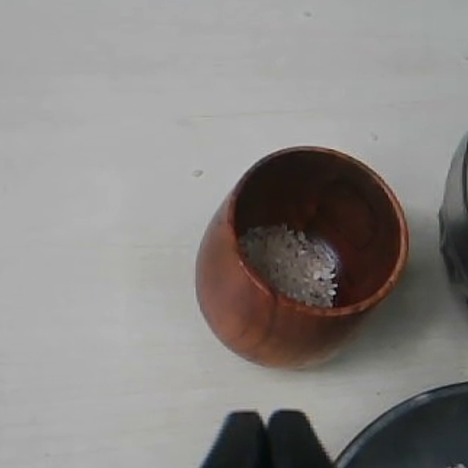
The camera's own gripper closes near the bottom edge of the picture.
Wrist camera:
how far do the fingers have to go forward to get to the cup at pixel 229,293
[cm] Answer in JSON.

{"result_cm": 12.8}

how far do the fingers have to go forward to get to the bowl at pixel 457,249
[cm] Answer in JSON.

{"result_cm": 17.3}

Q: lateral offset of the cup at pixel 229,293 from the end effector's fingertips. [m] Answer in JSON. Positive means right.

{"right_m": -0.011}

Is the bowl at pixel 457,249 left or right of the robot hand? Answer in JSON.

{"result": "right"}

